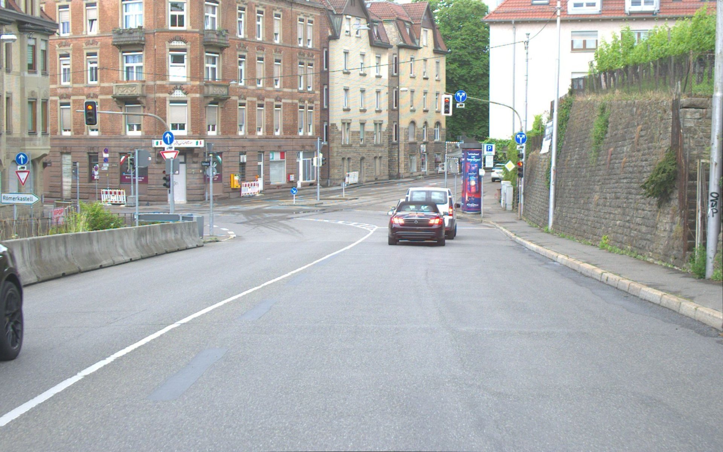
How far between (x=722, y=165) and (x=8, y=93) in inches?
1922

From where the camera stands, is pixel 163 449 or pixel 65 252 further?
pixel 65 252

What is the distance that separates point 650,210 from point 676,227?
350 cm

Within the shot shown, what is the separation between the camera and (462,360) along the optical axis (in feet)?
39.4

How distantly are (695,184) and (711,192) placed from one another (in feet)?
5.56

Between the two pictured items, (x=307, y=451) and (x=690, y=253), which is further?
(x=690, y=253)

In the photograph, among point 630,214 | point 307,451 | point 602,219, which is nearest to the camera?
point 307,451

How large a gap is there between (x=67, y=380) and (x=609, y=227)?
26741mm

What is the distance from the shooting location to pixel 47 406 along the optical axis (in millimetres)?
9334

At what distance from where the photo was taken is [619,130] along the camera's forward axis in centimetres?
3792

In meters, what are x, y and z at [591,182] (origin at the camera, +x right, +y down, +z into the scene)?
(7.74, -1.30, 43.01)

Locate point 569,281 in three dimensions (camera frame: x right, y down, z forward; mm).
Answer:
(3873, 1100, 23703)

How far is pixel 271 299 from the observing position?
18194 millimetres

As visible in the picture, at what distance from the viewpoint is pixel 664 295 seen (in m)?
19.1

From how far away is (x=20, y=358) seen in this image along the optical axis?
1219cm

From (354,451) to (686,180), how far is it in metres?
19.1

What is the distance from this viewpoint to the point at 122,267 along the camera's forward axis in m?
26.6

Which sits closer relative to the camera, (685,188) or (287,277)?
(287,277)

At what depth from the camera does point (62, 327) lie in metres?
14.9

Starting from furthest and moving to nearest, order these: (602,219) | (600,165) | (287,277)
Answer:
(600,165) > (602,219) > (287,277)

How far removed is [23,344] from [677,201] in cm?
1700

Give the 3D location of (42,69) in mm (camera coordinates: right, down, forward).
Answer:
(-17225, -8230, 70154)

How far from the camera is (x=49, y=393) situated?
32.5 ft
